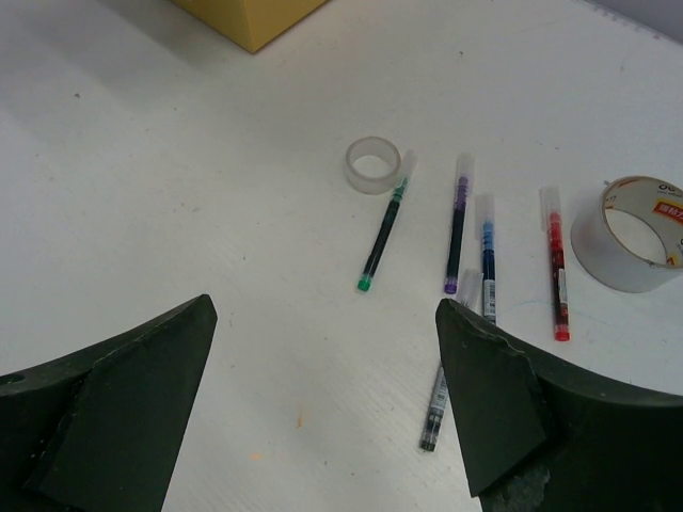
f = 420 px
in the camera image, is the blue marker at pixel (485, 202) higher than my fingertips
Yes.

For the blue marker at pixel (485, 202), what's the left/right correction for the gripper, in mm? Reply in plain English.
The lateral move that lines the hand up with the blue marker at pixel (485, 202) is 133 millimetres to the right.

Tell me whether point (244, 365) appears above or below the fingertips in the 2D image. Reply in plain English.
Point (244, 365) appears below the fingertips in the 2D image.

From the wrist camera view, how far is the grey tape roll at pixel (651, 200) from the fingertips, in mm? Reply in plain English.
The grey tape roll at pixel (651, 200) lies roughly 337 millimetres from the fingertips.

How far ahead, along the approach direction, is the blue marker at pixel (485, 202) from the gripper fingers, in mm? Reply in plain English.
Looking down the gripper's axis, the fingertips are behind the blue marker at pixel (485, 202) by 197 millimetres.

